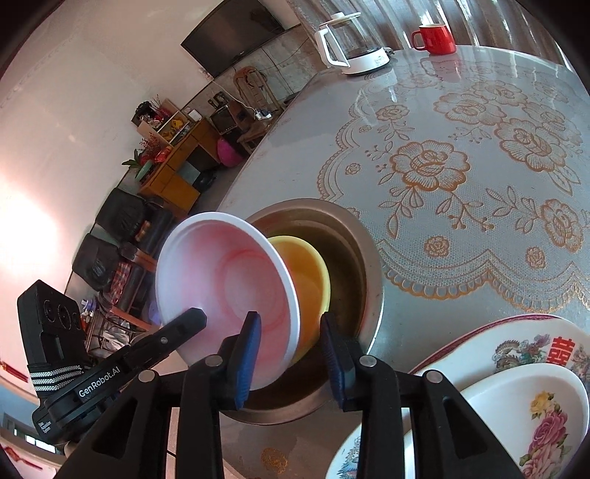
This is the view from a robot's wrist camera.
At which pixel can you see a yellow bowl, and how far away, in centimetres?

(x=309, y=279), 14.9cm

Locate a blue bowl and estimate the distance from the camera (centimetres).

Not found

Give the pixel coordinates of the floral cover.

(x=442, y=165)

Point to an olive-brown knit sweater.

Not in the image

